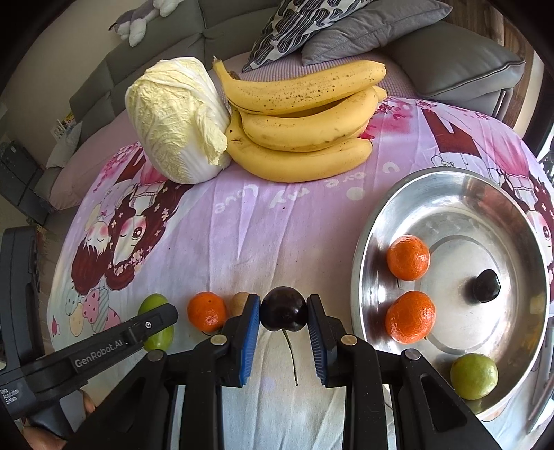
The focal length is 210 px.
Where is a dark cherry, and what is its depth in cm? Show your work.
Position in the image: (283, 310)
Edges: (283, 286), (283, 329)
Span in the image = 329 - 286 = 43 px
Real span ≈ 2.5 cm
Distance from the camera = focal length · real span / span in the image = 210 · 2.5 / 43 = 12.2 cm
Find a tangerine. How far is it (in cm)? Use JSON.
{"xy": [410, 317], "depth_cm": 12.0}
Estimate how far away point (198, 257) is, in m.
0.221
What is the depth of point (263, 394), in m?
0.148
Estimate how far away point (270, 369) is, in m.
0.157
